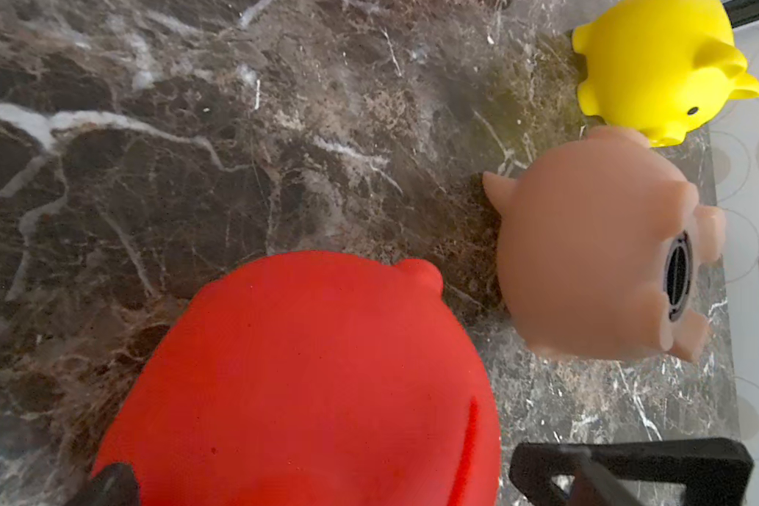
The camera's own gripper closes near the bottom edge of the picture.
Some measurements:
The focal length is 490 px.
Do you need to move left to be aligned with the peach piggy bank @ (610,232)? Return a boolean. -> false
Compared with the jaws, is the yellow piggy bank @ (668,67) on the left or the right? -> Confirmed: right.
The yellow piggy bank @ (668,67): how far in front of the fingers, along the direction the hand points? -> The yellow piggy bank @ (668,67): 0.307 metres.
